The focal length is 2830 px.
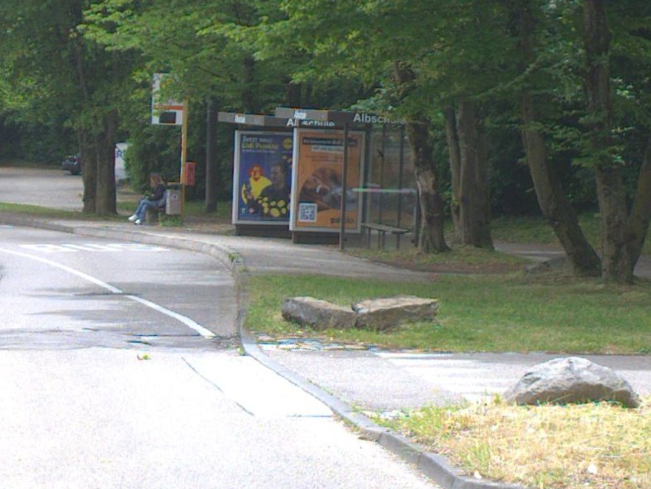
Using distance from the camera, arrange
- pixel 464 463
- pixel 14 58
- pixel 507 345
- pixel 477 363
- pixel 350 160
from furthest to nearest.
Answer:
pixel 14 58, pixel 350 160, pixel 507 345, pixel 477 363, pixel 464 463

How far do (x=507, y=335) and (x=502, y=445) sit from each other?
9.82 m

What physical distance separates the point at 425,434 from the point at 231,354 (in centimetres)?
766

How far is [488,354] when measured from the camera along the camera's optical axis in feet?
75.9

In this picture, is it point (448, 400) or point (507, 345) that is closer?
point (448, 400)

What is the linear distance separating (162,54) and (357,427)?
54109 mm

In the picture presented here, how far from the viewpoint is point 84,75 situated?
7335 centimetres

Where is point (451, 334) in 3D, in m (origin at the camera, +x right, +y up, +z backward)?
(1.06, -0.75, -24.06)

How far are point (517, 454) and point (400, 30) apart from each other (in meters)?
22.2

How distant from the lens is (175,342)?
80.2 feet

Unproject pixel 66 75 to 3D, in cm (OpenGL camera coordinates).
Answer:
(-696, 450, -7587)

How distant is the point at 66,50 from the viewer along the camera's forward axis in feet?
255

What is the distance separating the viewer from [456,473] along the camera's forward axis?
45.9ft

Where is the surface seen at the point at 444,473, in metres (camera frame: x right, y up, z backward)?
(0.60, -1.15, -14.41)

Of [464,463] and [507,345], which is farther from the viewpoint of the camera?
[507,345]

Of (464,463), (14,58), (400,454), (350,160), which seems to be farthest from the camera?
(14,58)

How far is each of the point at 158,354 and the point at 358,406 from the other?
5129mm

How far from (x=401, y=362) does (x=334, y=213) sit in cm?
3055

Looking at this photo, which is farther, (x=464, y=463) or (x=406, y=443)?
(x=406, y=443)

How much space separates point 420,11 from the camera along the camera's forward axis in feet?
119

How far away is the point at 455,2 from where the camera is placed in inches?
1425

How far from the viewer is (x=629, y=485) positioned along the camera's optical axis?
12.9 m

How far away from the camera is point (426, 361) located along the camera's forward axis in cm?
2166
